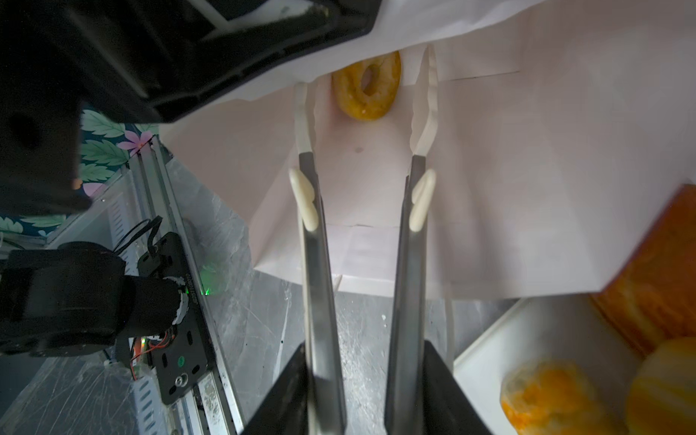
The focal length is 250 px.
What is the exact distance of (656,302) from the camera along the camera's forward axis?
147 millimetres

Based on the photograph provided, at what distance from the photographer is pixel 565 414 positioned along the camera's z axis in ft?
0.498

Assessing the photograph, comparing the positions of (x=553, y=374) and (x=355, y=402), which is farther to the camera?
(x=355, y=402)

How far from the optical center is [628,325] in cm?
16.3

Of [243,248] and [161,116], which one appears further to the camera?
[243,248]

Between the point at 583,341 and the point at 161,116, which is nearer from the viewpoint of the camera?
the point at 161,116

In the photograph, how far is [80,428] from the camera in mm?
357

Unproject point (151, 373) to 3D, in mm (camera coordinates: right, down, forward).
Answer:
(-243, 181, 337)

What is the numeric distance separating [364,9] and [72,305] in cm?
32.1

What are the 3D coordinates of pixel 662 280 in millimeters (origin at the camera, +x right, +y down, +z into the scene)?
(198, 37, 148)

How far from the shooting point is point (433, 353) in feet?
0.276

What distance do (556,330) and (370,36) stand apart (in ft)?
0.792

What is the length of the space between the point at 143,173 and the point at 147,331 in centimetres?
31.1

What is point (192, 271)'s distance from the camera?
37.3 cm

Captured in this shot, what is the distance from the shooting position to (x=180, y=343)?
0.329 m

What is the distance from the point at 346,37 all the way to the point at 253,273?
1.003 ft

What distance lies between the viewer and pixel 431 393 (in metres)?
0.072
